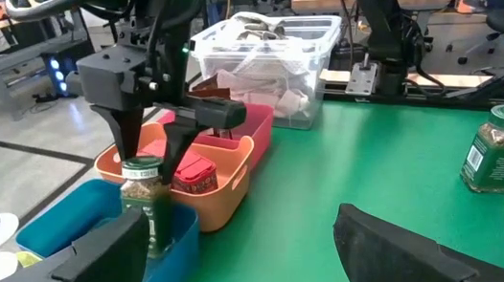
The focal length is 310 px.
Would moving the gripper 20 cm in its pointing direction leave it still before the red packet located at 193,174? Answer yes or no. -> Yes
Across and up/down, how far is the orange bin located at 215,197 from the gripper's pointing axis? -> 0.8 cm left, then 10.6 cm down
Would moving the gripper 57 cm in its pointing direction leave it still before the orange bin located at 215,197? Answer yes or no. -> No
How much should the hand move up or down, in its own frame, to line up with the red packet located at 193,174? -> 8.8 cm down
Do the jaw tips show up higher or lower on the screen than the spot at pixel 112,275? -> Higher
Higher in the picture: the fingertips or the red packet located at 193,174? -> The red packet located at 193,174
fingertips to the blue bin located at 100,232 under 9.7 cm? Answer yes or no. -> Yes
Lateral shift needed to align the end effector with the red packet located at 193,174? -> 3.6 cm left
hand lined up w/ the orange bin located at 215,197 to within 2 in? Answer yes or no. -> No
